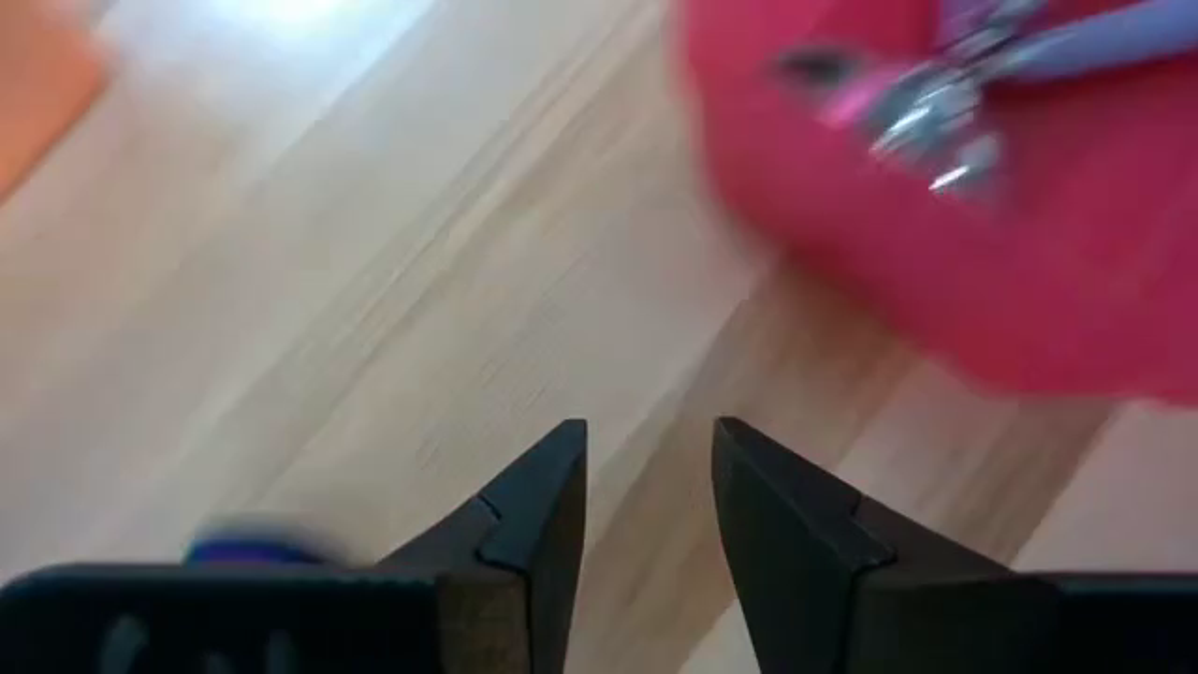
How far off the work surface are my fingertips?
Approx. 4.7 centimetres.

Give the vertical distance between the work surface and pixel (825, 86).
Approx. 2.2 centimetres.

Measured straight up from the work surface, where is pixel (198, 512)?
Approx. 0.0 centimetres.

